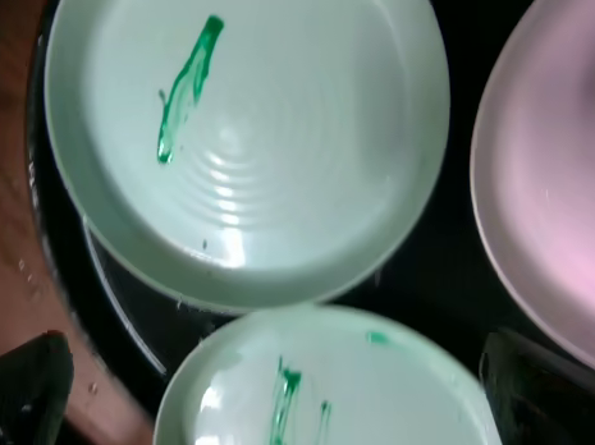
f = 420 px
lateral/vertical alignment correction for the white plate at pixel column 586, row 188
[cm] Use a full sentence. You point straight at the white plate at pixel column 586, row 188 after moving 12.9 centimeters right and 1.1 centimeters up.
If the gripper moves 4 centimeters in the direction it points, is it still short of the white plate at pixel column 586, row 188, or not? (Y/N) Y
